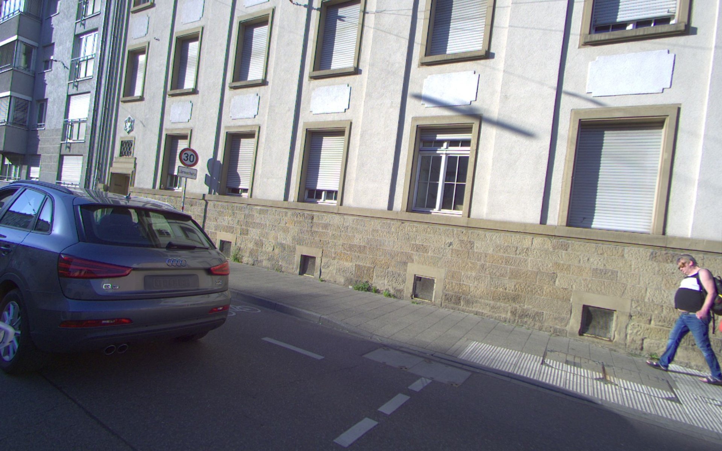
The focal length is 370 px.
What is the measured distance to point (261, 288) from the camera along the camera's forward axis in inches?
309

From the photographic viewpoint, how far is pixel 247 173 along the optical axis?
11463 millimetres

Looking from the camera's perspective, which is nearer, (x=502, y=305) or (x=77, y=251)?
(x=77, y=251)

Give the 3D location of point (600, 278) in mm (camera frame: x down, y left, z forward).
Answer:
(725, -4161, 6494)

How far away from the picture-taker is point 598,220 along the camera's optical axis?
22.4 ft

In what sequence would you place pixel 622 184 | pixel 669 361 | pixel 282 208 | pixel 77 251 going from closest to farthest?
1. pixel 77 251
2. pixel 669 361
3. pixel 622 184
4. pixel 282 208

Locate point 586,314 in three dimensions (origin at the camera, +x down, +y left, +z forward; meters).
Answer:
(1.36, -4.04, 6.69)

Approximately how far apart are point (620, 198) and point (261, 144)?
29.4ft

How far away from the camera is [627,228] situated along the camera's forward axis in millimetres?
6601

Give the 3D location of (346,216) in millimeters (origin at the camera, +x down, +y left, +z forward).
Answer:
(-457, 394, 9157)

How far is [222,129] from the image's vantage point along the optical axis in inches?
466

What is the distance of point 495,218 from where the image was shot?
24.5 ft

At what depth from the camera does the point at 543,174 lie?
7.06 meters

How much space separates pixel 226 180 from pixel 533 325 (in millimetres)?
9600

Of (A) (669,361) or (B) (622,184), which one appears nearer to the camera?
(A) (669,361)

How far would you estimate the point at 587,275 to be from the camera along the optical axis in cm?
659

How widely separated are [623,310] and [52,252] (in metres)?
7.70

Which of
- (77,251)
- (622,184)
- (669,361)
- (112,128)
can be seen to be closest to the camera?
(77,251)

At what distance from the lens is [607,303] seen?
6407 millimetres

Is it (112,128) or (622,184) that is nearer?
(622,184)

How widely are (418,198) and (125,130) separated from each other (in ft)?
41.2

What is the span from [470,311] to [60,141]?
65.1 ft

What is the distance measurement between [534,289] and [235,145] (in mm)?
9476
